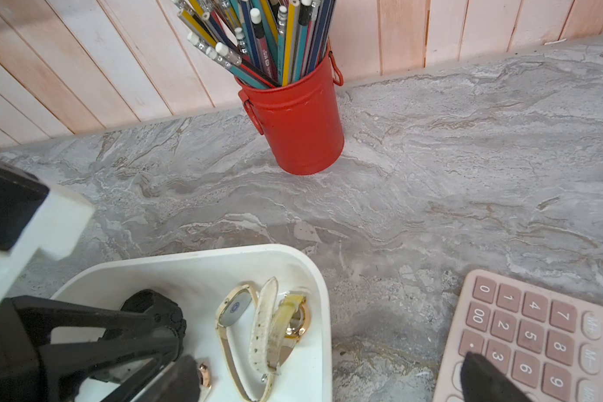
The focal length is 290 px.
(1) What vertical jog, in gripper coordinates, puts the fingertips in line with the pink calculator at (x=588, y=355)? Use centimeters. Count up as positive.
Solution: -8.2
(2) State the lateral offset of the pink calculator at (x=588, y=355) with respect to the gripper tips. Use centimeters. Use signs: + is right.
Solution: 16.9
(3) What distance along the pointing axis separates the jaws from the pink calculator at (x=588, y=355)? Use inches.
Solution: 2.8
